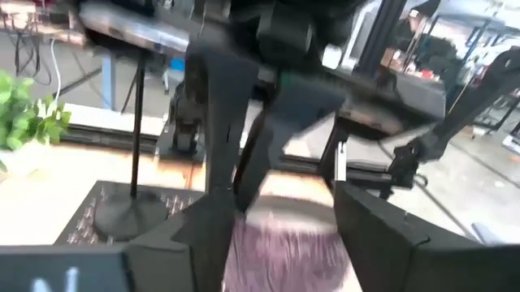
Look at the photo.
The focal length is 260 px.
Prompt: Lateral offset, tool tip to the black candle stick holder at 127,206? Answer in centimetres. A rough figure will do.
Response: 15 centimetres left

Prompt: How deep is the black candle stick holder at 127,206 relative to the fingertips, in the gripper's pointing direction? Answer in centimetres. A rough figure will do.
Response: 13 centimetres

